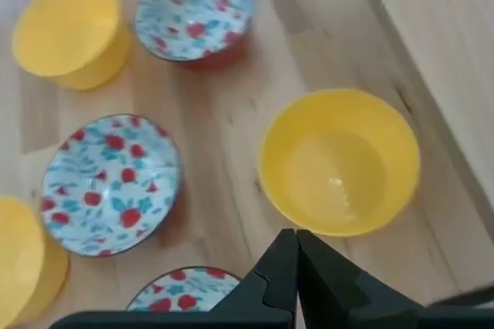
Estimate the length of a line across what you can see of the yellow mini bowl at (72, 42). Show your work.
Physical size ≈ 11.7 cm
Edge pixels: (12, 45), (130, 45)
Size in the image = 130 − 12 = 118 px
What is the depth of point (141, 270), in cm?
29.3
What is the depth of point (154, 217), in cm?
29.0
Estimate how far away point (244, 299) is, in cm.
6.2
